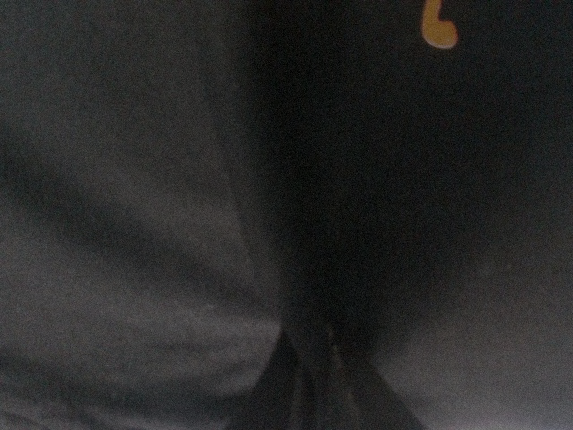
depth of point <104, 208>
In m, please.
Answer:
0.114
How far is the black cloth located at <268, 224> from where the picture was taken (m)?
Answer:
0.114
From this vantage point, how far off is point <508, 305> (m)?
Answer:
0.117
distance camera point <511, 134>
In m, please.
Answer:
0.103
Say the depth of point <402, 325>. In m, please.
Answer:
0.120
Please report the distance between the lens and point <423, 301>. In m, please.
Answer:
0.117
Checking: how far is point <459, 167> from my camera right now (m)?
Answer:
0.105
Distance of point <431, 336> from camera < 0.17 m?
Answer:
Yes.
